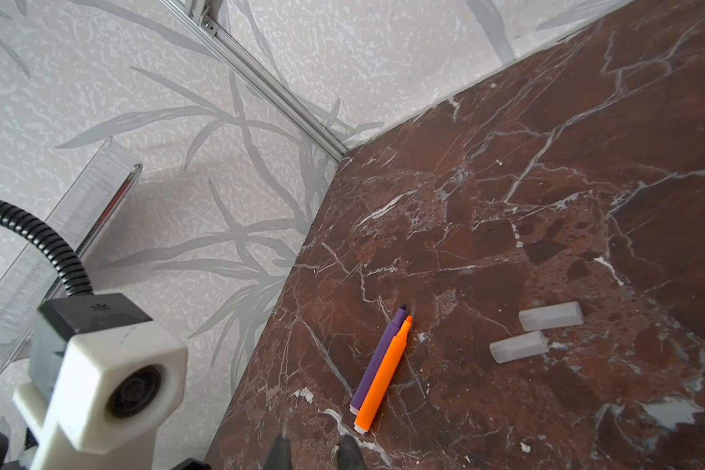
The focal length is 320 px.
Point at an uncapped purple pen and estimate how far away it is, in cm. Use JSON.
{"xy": [377, 354], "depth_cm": 34.4}
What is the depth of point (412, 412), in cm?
29.5
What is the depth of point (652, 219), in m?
0.22
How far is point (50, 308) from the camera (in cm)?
10.6
